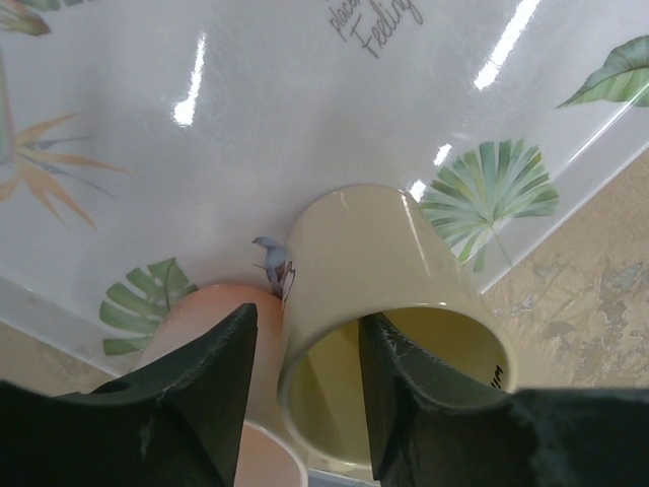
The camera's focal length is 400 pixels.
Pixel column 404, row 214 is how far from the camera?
about 17.5 centimeters
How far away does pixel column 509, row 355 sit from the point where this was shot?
about 12.6 centimeters
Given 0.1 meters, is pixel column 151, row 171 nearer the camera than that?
no
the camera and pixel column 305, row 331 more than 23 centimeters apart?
no
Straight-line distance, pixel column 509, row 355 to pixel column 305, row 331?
about 6.6 centimeters
